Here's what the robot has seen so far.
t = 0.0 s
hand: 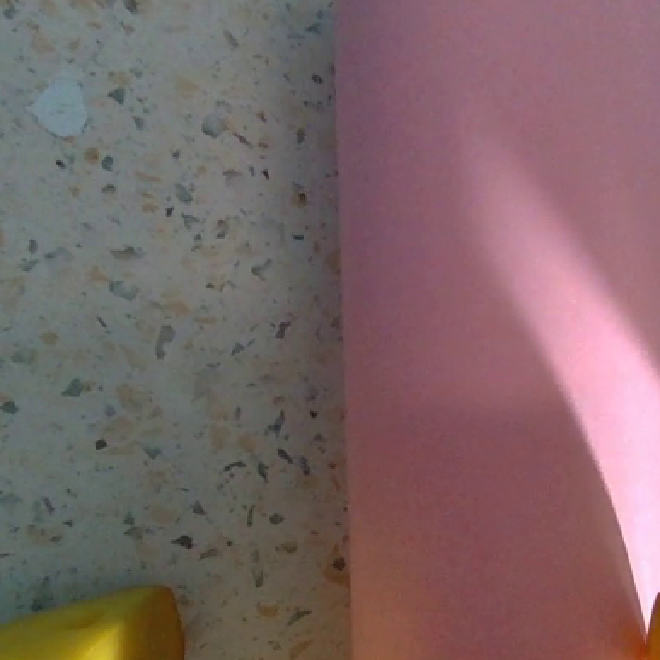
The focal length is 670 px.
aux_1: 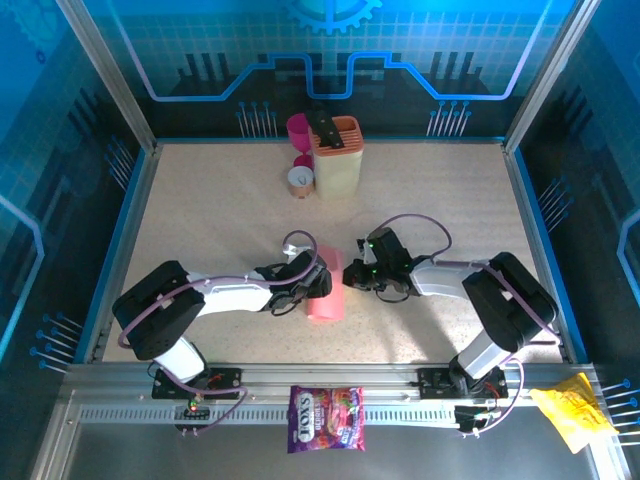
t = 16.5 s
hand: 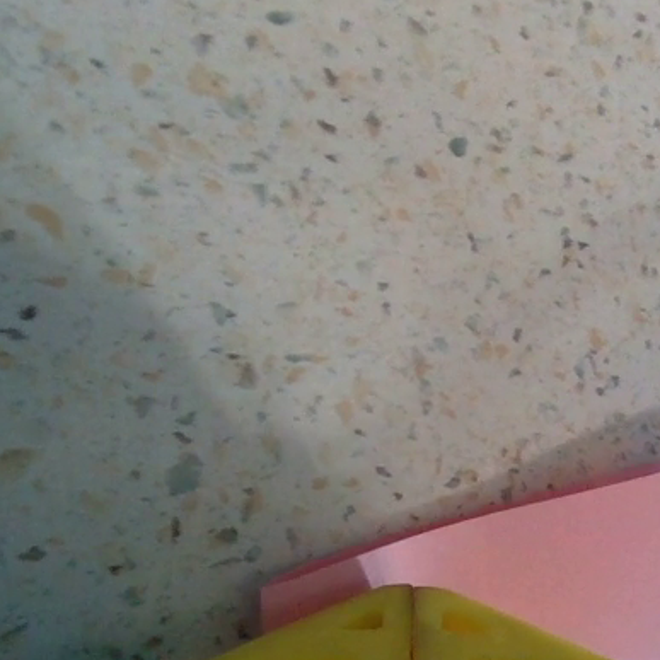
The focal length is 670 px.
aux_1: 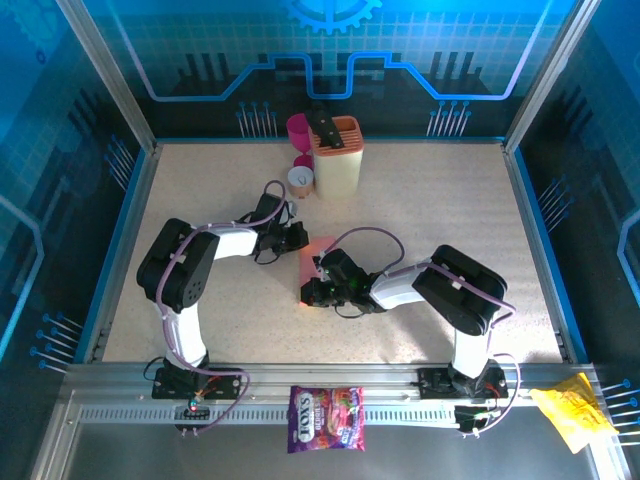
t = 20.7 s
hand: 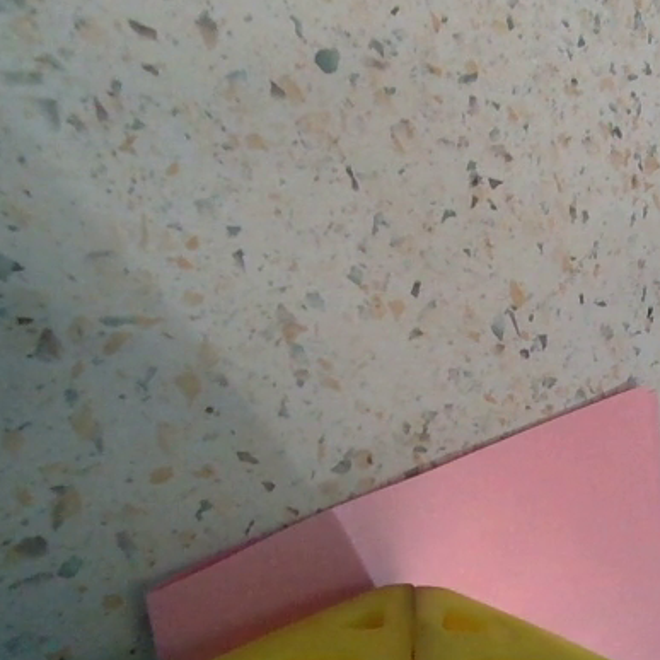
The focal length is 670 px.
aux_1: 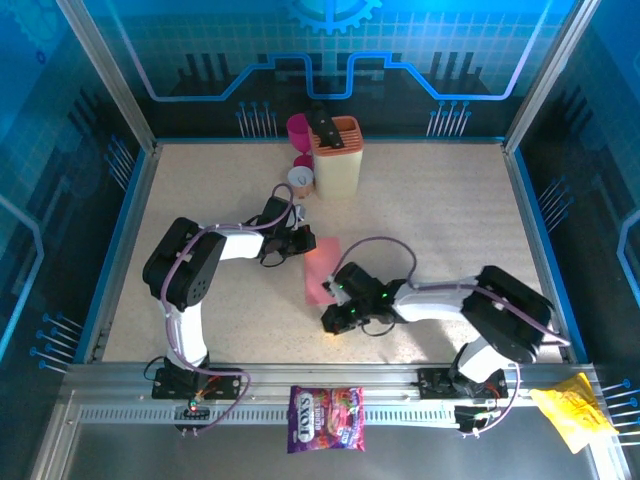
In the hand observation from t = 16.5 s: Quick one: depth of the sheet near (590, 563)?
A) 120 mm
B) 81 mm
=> A
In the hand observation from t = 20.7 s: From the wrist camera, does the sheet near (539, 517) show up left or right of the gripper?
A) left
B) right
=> B
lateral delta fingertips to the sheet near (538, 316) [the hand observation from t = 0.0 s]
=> 18 mm right.
